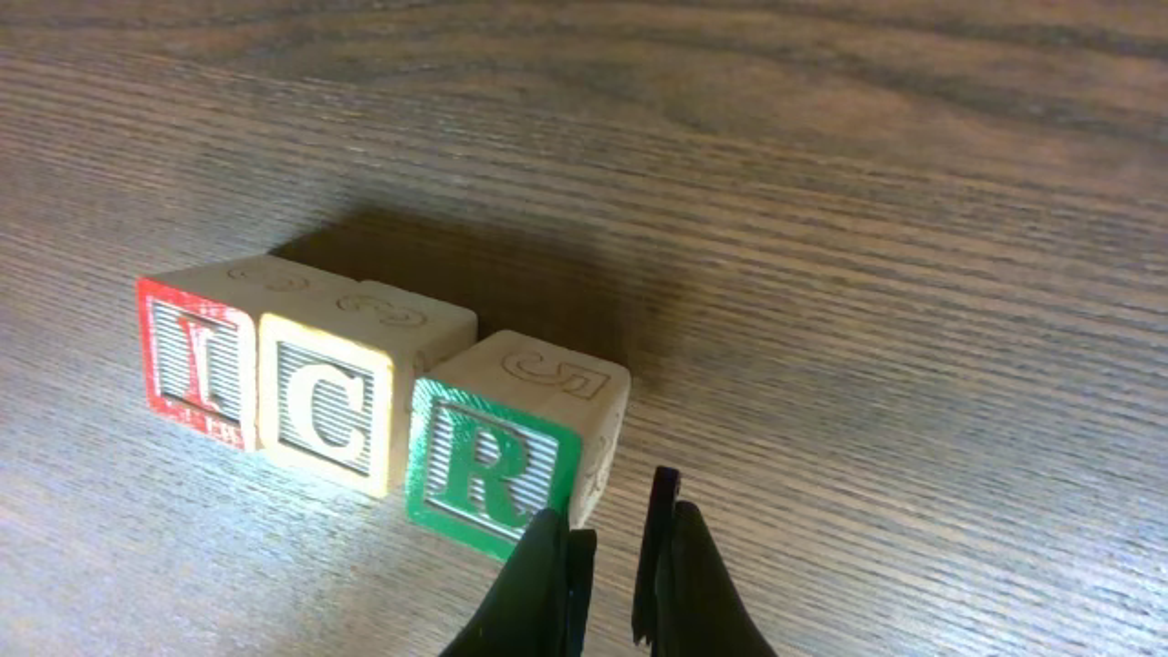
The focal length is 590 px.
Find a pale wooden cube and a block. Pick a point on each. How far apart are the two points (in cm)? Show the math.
Pale wooden cube: at (205, 302), depth ≈ 11.0 cm
Block: at (521, 402), depth ≈ 9.7 cm
Difference in the image plane ≈ 6.3 cm
Depth difference = 11.0 − 9.7 = 1.3 cm
Total distance = √(difference in the image plane² + depth difference²) = √(6.3² + 1.3²) = 6.4 cm
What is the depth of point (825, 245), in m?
0.10
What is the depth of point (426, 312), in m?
0.12
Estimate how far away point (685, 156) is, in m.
0.10
